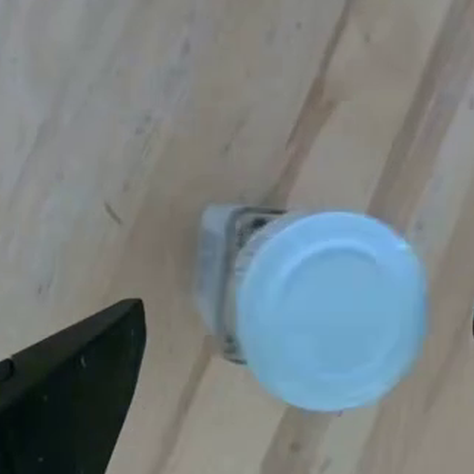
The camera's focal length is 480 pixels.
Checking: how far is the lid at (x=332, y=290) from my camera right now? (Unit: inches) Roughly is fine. About 4 in.
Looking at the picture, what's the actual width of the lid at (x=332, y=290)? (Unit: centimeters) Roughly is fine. About 4 cm.
